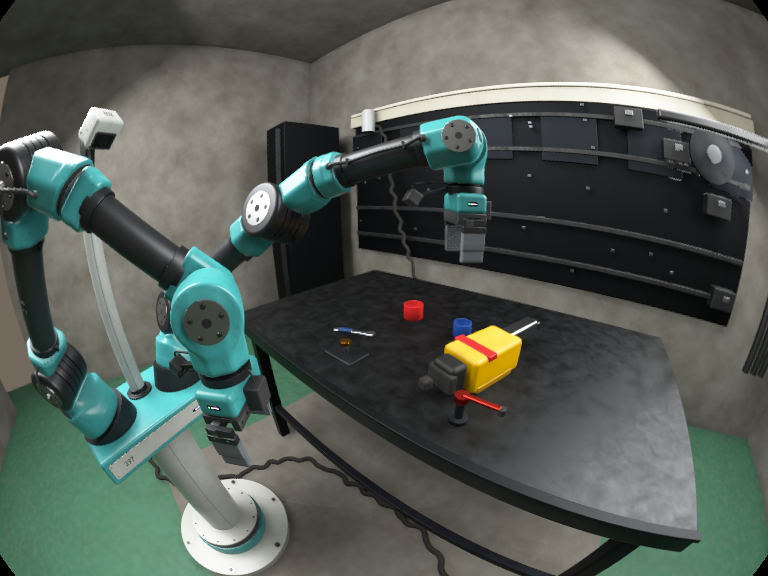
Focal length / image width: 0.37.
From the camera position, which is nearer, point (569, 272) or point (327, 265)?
point (569, 272)

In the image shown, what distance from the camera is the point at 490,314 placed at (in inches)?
47.09

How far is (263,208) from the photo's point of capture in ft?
1.539

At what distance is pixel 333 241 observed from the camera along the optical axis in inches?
99.99

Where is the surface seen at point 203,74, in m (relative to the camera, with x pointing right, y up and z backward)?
(-1.697, 2.008, -1.720)

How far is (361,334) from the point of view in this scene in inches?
41.34

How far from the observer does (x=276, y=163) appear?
1.990 m

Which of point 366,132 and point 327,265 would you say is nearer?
point 366,132

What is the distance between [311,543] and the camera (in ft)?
2.664

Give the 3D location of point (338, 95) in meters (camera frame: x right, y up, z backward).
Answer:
(-0.465, 1.967, -2.393)

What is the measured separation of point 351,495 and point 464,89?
2.510 meters

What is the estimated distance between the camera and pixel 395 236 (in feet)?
7.575

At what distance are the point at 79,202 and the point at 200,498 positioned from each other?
97.8cm

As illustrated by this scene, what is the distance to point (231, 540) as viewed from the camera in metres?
0.670

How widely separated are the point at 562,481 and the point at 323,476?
3.839ft

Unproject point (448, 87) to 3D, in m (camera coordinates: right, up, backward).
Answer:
(0.478, 1.487, -1.687)

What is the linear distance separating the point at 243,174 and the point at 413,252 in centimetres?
182.4

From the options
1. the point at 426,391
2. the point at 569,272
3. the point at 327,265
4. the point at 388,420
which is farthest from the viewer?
the point at 327,265

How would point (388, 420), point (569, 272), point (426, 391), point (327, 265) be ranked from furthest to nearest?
1. point (327, 265)
2. point (569, 272)
3. point (426, 391)
4. point (388, 420)

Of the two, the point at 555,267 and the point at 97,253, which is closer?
the point at 97,253

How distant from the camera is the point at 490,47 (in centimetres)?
136.7

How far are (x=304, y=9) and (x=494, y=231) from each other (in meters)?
2.390

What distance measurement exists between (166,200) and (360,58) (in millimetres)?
2225
